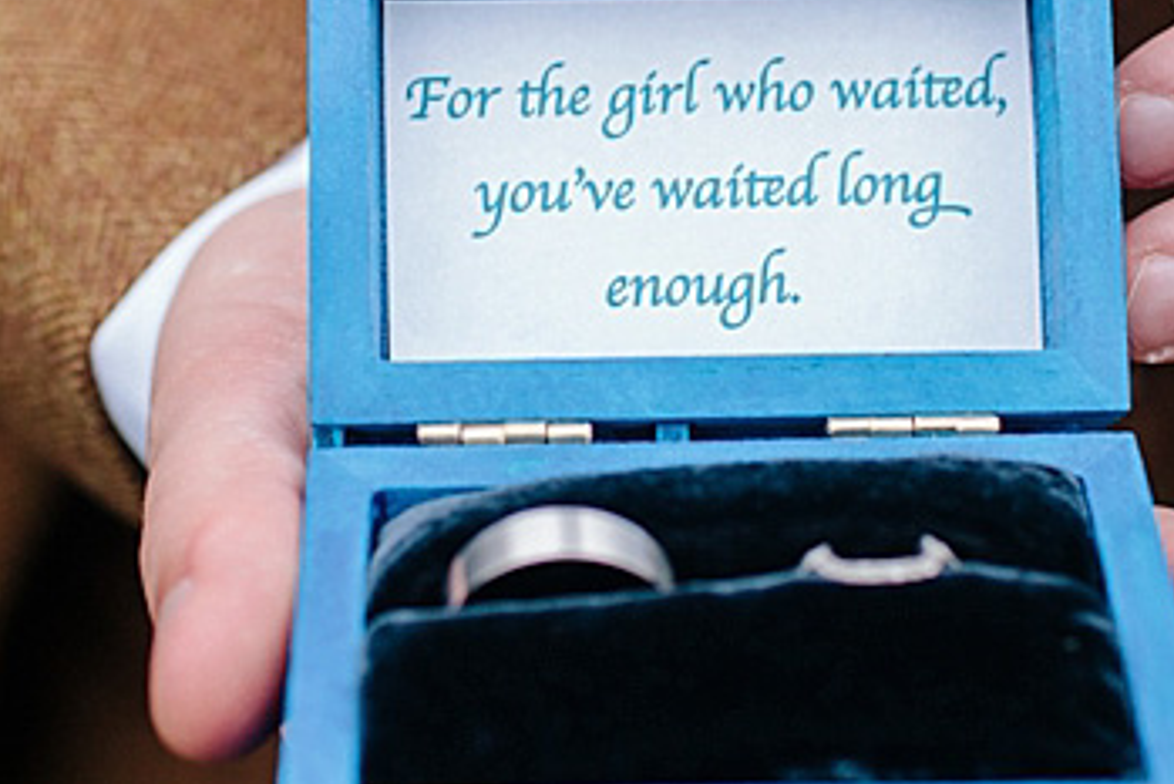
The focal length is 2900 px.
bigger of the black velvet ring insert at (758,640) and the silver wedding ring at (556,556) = black velvet ring insert
